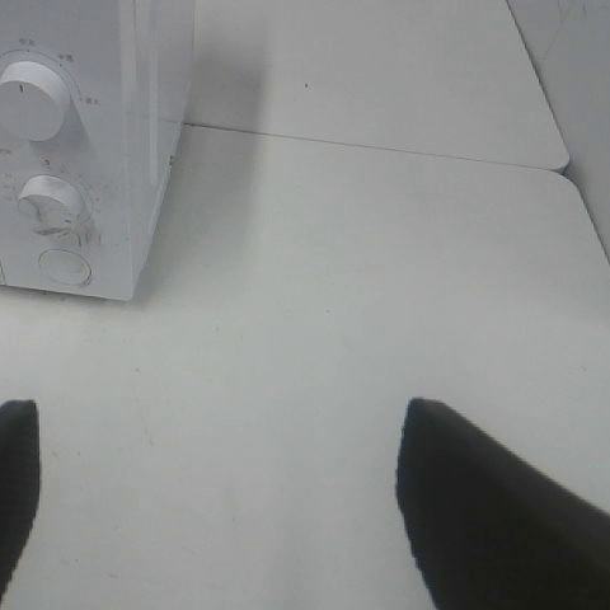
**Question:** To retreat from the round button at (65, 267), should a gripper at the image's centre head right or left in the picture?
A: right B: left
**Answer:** A

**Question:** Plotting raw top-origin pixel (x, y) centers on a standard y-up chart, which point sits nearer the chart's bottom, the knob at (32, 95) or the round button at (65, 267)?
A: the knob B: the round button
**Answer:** A

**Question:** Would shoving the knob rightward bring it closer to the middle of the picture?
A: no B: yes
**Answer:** B

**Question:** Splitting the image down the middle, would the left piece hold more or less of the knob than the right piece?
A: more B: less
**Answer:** A

